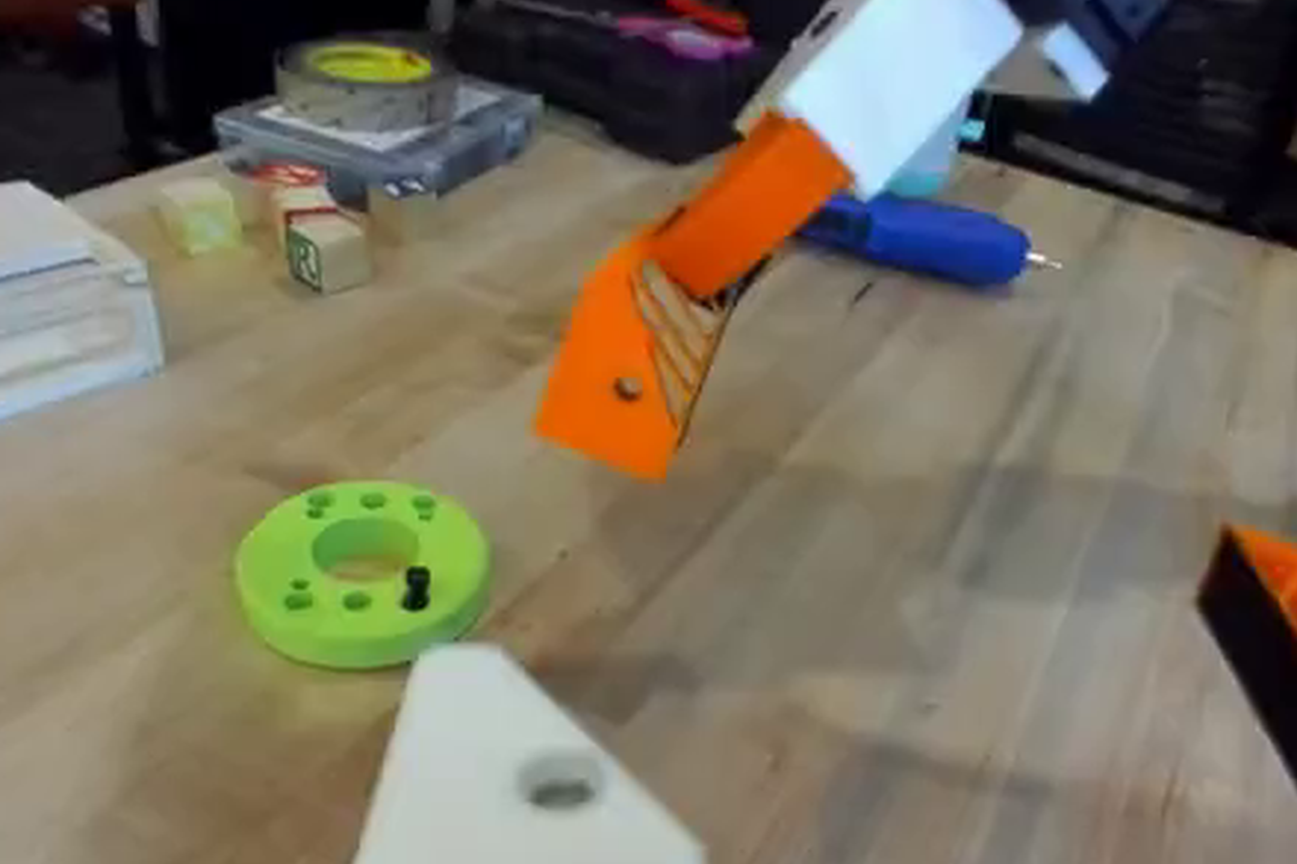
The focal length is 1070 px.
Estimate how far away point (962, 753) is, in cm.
38.1
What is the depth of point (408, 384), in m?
0.518
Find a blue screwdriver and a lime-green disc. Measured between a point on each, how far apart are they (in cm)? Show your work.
Blue screwdriver: pixel (938, 240), depth ≈ 68.3 cm
Lime-green disc: pixel (343, 611), depth ≈ 36.7 cm
Offset across the image ≈ 34.3 cm
Depth offset = 68.3 − 36.7 = 31.6 cm
Total distance = √(offset across the image² + depth offset²) = √(34.3² + 31.6²) = 46.6 cm
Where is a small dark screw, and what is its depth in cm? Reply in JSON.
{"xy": [414, 600], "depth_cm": 37.2}
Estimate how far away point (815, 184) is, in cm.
25.2
